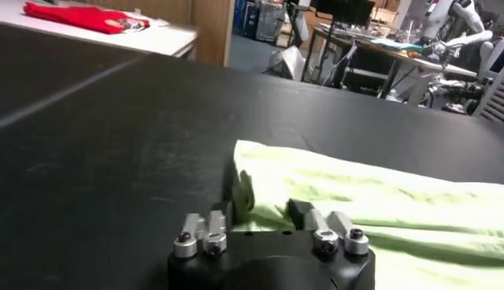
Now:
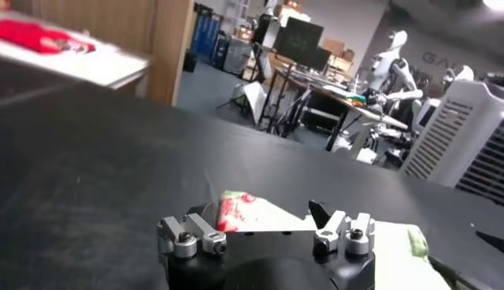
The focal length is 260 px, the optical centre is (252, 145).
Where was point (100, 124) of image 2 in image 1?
[182, 89]
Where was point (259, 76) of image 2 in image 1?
[295, 40]
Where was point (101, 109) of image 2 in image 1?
[177, 75]
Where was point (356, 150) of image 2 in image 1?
[413, 104]
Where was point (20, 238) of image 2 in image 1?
[164, 180]
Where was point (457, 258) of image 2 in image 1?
out of view
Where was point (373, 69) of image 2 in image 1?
[428, 14]
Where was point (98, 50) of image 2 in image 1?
[152, 26]
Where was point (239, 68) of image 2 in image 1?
[273, 34]
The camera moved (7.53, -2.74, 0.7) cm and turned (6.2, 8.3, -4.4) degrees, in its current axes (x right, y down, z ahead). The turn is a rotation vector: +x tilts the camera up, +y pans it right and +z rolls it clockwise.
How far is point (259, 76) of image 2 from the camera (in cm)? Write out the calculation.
Match in image 1: (295, 40)
Lens distortion: small
Corrected for the turn = (295, 40) rotated by (-6.2, -8.3, 4.4) degrees = (263, 75)
Parallax in x = 263 − 259 = 4 px, too small to triangulate
Estimated depth ≈ 406.1 cm
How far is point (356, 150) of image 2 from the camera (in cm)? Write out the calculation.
Match in image 1: (413, 104)
Lens distortion: small
Corrected for the turn = (413, 104) rotated by (-6.2, -8.3, 4.4) degrees = (365, 144)
Parallax in x = 365 − 356 = 9 px, too small to triangulate
Estimated depth ≈ 188.0 cm
